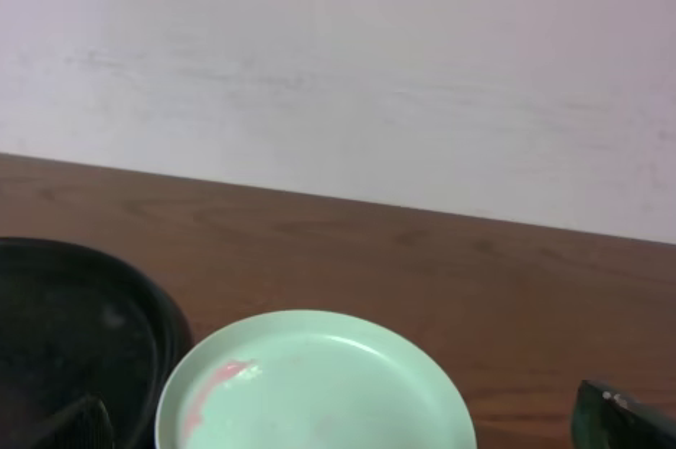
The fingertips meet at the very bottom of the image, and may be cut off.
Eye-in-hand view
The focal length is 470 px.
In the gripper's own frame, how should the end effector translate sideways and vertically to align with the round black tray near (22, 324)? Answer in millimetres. left by 238 millimetres / down by 126 millimetres
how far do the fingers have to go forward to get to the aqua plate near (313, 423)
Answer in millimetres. approx. 153 millimetres
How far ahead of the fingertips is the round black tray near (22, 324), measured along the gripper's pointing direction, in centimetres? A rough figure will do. approx. 23 centimetres
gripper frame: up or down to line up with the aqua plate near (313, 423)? down
